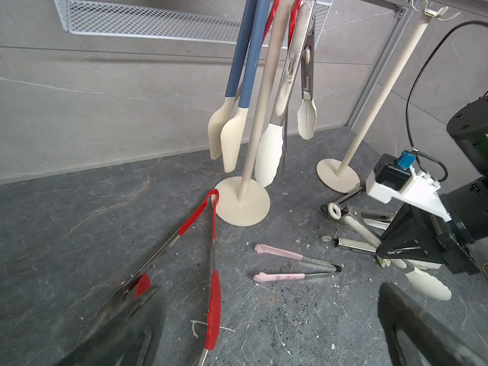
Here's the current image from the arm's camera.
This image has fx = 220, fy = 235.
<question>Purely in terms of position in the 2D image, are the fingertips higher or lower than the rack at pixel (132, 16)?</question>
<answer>lower</answer>
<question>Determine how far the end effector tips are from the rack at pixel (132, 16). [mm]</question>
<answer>438</answer>
